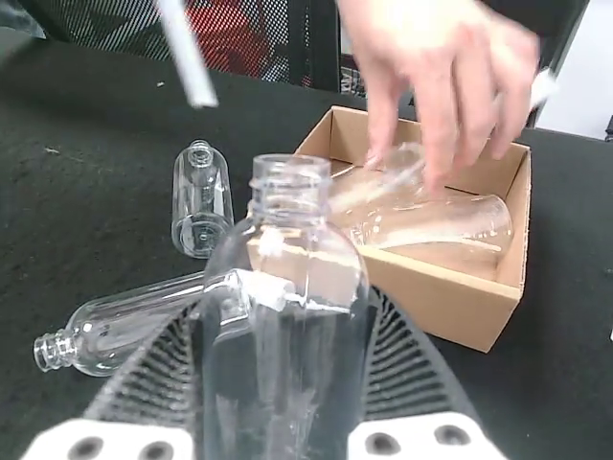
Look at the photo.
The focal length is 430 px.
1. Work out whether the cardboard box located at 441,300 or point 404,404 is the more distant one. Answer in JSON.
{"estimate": "cardboard box located at 441,300"}
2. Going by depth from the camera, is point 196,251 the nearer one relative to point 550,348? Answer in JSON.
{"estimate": false}
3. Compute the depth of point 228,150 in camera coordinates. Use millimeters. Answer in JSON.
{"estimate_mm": 396}
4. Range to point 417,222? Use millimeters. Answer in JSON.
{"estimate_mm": 318}
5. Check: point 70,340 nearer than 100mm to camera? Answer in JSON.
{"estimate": false}
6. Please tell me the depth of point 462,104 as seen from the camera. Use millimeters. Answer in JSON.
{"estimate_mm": 254}
